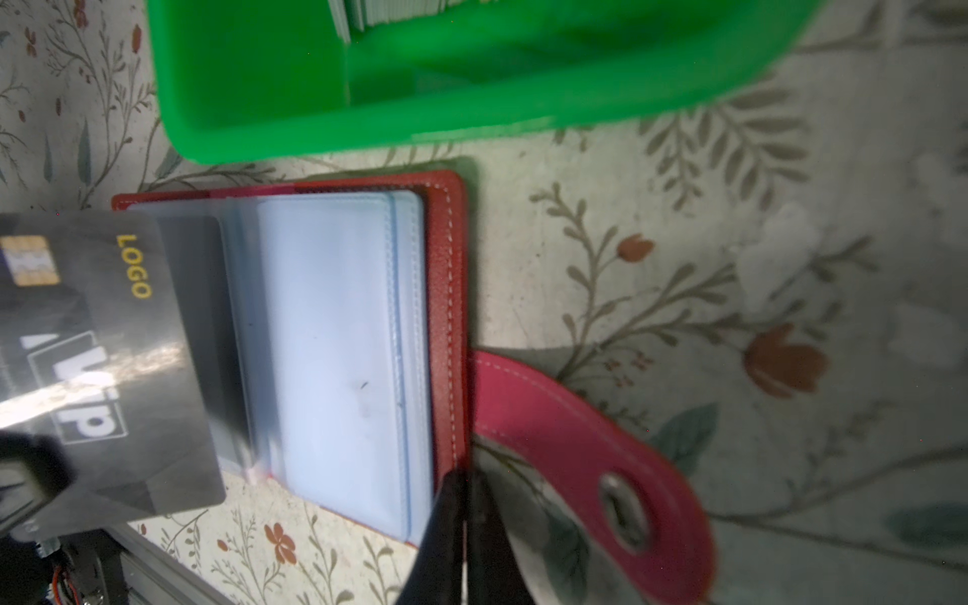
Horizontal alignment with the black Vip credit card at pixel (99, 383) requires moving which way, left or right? Left, I think.
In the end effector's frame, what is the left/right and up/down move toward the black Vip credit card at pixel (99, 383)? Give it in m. It's 0.10 metres to the left and 0.03 metres up in the gripper's frame.
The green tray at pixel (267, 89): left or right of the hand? The answer is left.
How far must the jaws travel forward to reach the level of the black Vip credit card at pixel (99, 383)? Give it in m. 0.01 metres along the approach axis.
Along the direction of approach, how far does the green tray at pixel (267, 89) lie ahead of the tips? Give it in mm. That'd be 26 millimetres.
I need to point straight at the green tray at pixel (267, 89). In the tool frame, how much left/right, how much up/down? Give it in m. The sideways and vertical offset from the gripper's axis to the green tray at pixel (267, 89) is 0.04 metres to the left and 0.09 metres up.
